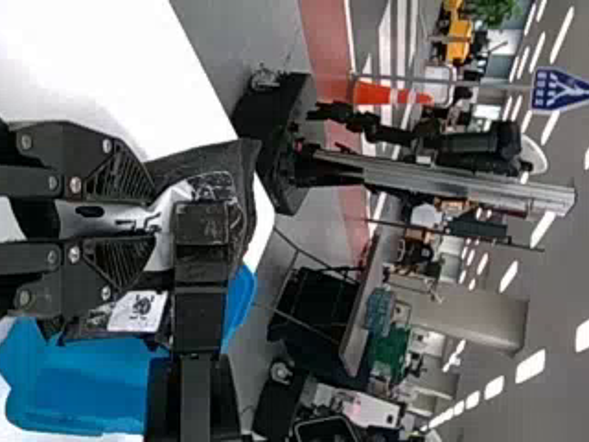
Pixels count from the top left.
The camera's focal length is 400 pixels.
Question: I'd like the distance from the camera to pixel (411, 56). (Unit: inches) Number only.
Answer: 254.1

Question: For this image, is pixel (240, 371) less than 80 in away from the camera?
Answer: No

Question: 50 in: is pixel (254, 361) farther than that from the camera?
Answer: Yes

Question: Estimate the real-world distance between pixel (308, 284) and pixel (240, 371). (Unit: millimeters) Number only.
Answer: 755

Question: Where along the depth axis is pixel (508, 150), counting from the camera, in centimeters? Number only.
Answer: 158.5

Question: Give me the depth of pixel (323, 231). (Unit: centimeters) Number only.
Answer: 398.3

